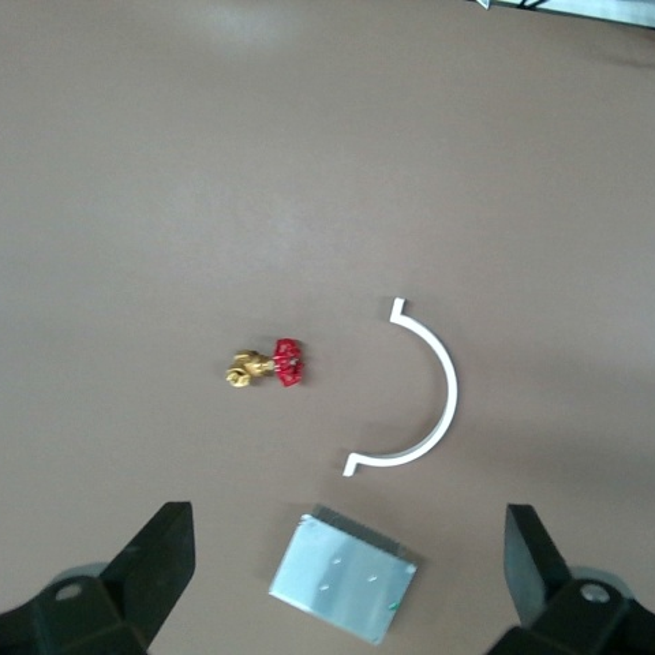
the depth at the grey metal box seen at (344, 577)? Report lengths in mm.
Roughly 557 mm.
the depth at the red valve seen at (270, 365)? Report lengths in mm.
Roughly 561 mm.
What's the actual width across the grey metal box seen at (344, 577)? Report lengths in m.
Roughly 0.132 m.
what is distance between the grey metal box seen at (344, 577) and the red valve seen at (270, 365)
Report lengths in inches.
It's about 9.4 in.
